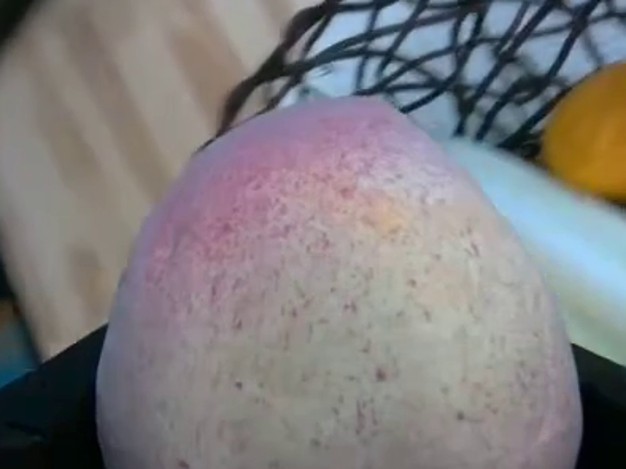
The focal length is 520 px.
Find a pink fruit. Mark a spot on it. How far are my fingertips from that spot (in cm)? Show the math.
Where the fingertips would meet: pixel (327, 336), depth ~ 10.9 cm
Pink fruit: pixel (345, 328), depth ~ 6.0 cm
Ahead = object depth - fingertip depth = 6.0 - 10.9 = -4.9 cm
Right of the fingertips ~ -0.3 cm
Down from the fingertips ~ -0.9 cm
Straight-line distance = sqrt(ahead**2 + right**2 + down**2) = sqrt((-4.9)**2 + (-0.3)**2 + (-0.9)**2) = 5.0 cm
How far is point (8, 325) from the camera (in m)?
0.46
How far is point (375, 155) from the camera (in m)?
0.07
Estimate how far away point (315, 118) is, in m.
0.07
